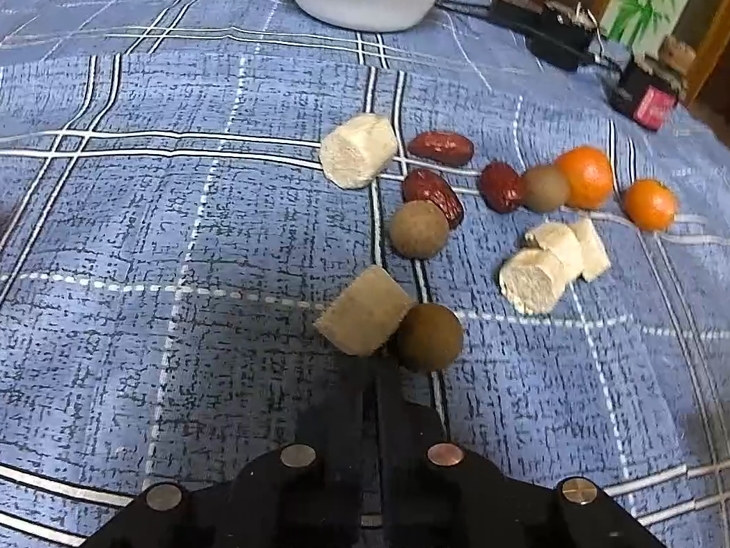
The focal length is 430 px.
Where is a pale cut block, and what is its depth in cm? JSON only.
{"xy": [359, 150], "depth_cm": 16.6}
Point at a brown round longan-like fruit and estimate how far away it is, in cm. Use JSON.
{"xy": [428, 337], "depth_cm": 12.1}
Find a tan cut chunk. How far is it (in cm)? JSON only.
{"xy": [366, 311], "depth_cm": 12.4}
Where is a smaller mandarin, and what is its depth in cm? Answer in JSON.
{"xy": [650, 205], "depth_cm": 19.8}
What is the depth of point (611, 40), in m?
0.45
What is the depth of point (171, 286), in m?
0.13
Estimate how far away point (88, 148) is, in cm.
16.7
